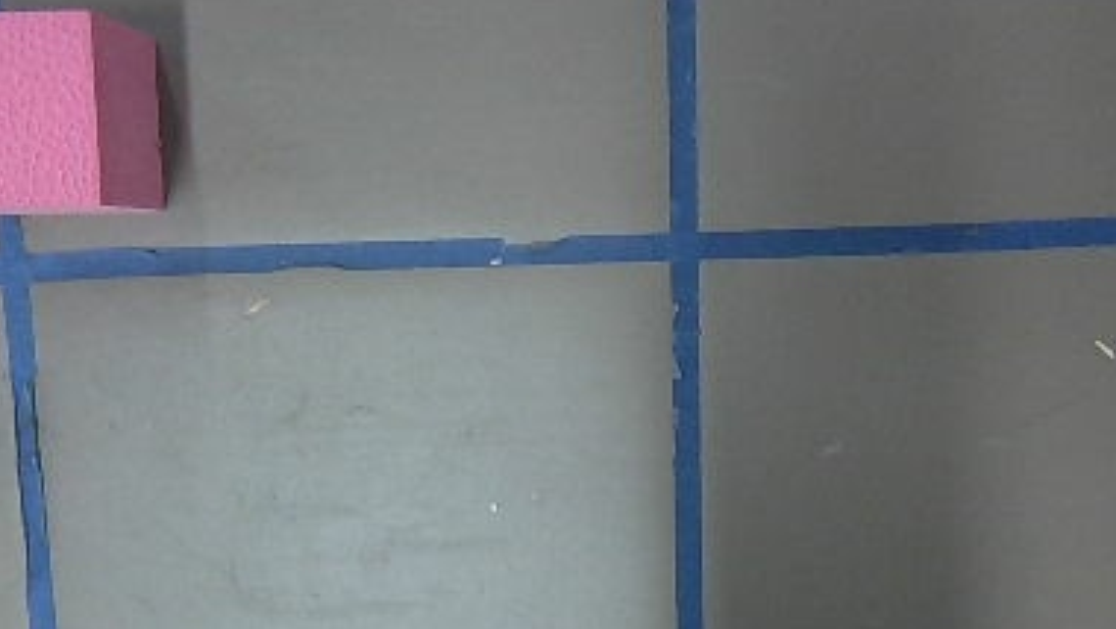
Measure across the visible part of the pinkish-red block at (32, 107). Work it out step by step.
Real span ≈ 6.1 cm
Edge pixels: (32, 13), (32, 213)
Span in the image = 213 - 13 = 200 px
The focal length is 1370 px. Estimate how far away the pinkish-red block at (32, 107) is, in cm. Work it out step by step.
Depth = focal length * real span / span in the image = 1370 * 6.1 / 200 = 41.8 cm
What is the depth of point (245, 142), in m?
0.48
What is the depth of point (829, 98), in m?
0.48
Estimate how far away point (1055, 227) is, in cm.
48.0
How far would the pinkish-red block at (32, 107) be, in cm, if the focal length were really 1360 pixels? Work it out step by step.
Depth = focal length * real span / span in the image = 1360 * 6.1 / 200 = 41.5 cm
